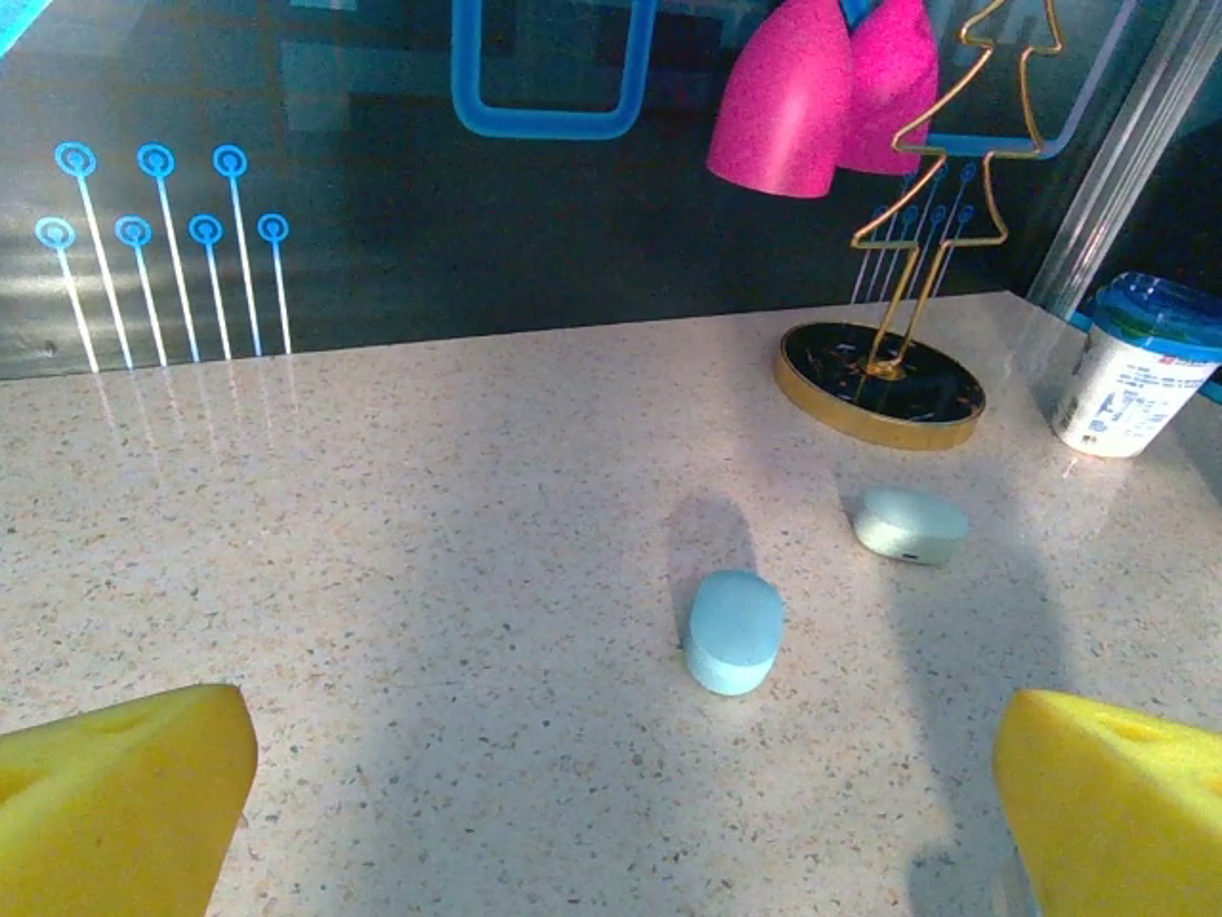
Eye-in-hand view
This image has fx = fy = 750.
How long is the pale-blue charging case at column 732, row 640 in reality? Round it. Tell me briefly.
Looks like 2 inches.
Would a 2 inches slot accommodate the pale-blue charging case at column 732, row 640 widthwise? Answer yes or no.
Yes
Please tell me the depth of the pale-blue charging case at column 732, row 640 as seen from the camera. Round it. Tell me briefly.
12 inches or so.
